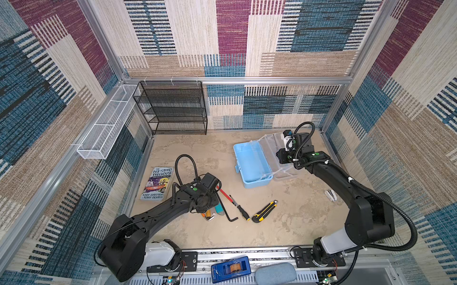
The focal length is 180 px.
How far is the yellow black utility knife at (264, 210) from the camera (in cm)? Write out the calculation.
Opposite edges: (253, 222), (276, 199)
Physical size ≈ 16.4 cm
Apparent size = √((276 − 253)² + (222 − 199)²) = 33 px
Depth = focal length × physical size / apparent size = 180 × 16.4 / 33 = 89.5 cm
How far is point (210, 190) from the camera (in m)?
0.69
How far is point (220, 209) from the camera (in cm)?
88.4
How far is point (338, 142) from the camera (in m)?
1.12
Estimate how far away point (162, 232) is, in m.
0.83
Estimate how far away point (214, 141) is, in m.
1.18
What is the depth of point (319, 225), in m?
0.84
